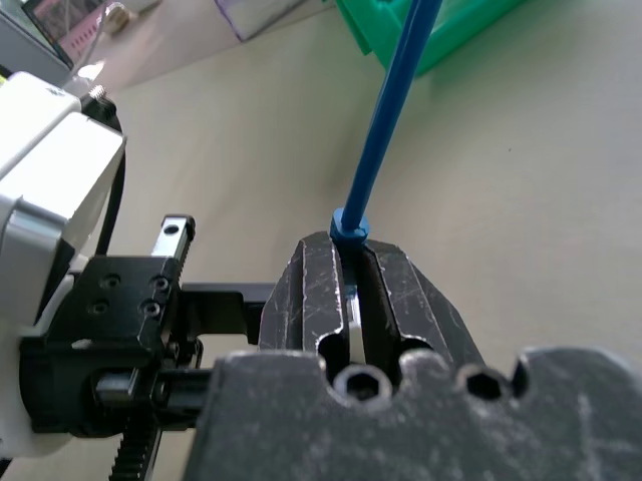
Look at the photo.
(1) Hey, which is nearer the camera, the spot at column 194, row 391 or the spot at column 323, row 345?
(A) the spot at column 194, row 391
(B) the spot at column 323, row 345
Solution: B
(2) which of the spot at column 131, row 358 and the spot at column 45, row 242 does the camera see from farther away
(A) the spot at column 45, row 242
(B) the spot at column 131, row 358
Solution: B
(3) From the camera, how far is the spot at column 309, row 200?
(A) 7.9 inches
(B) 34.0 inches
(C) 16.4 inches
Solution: A
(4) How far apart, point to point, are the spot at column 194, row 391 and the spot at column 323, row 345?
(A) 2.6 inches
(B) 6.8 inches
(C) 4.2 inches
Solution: A
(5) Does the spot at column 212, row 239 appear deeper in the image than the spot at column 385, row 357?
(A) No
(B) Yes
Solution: B
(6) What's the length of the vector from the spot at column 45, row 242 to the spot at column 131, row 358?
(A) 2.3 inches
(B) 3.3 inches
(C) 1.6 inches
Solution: C
